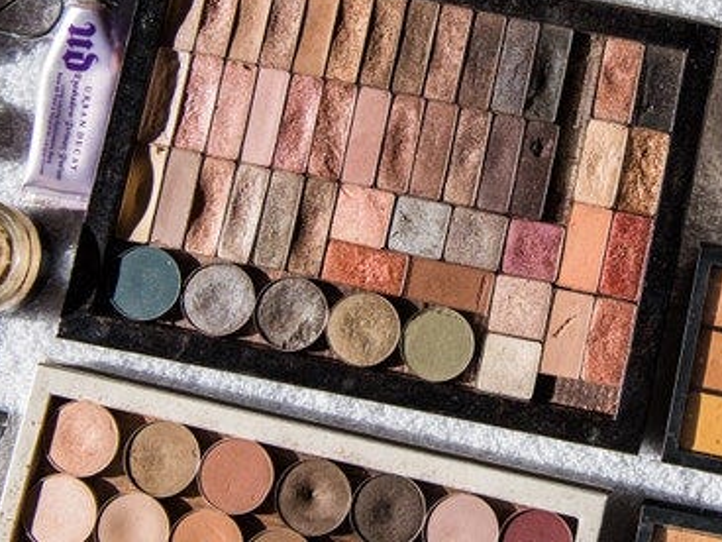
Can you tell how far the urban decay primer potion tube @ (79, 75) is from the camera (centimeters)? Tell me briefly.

Measured from the camera, the urban decay primer potion tube @ (79, 75) is 79.4 centimetres away.

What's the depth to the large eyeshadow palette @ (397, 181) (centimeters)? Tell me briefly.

From where the picture was taken, the large eyeshadow palette @ (397, 181) is about 78.5 centimetres away.

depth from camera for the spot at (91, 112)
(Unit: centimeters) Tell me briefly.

The distance from the camera to the spot at (91, 112) is 79.4 centimetres.

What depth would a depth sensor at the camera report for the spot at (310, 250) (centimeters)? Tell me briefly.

From the lens, the spot at (310, 250) is about 78.3 centimetres away.

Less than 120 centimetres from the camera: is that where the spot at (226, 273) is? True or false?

True.

